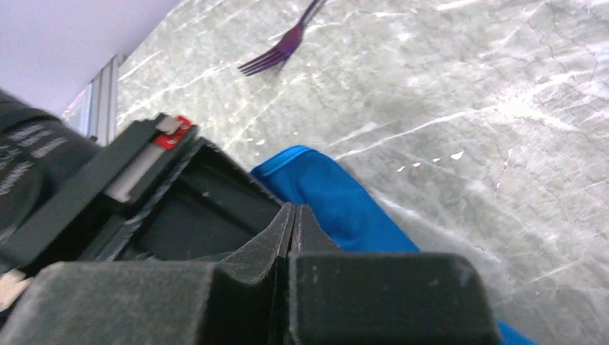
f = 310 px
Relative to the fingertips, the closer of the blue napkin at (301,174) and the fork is the blue napkin.
